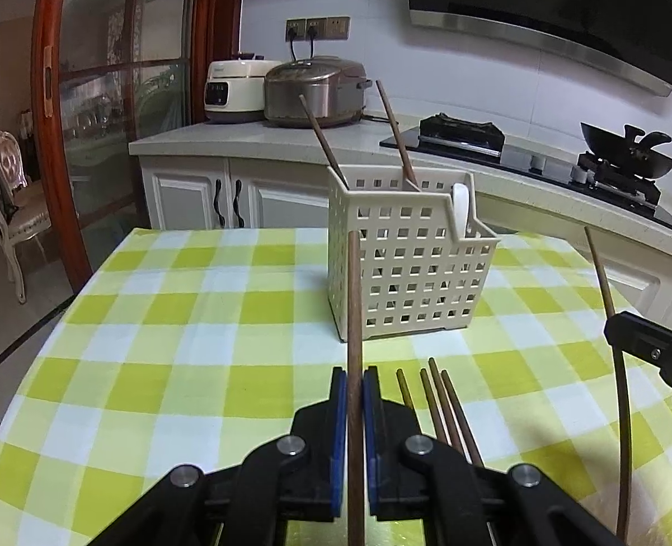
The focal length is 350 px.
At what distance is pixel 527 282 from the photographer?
1.437 feet

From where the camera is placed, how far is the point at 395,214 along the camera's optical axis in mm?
260

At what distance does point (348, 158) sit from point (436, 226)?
1.473 ft

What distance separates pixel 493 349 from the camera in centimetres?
32.1

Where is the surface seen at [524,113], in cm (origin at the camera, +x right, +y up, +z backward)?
(62.7, 55.4, -96.0)

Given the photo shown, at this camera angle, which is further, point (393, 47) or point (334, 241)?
point (393, 47)

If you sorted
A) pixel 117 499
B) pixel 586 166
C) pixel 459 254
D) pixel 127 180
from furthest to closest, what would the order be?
pixel 127 180
pixel 586 166
pixel 459 254
pixel 117 499

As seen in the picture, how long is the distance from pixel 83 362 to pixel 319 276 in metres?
0.29

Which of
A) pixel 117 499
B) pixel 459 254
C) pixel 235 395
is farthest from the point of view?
pixel 459 254

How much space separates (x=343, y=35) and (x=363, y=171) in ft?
3.54

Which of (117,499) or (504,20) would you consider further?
(504,20)

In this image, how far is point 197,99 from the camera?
48.82 inches

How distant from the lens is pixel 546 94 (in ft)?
2.93

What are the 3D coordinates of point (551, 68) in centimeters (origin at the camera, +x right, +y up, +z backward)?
(70.1, 70.2, -83.7)

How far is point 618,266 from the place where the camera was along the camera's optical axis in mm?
549

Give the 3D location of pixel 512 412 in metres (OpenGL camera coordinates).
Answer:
(0.152, -0.119, -0.253)

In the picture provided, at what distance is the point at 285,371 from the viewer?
0.29m

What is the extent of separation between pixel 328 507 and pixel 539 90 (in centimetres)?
126.9

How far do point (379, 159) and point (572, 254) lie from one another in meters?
0.42

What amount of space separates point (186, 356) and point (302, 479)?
0.27m

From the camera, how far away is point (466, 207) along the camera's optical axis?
0.33 metres

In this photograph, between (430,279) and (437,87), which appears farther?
(437,87)

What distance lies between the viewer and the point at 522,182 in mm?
557
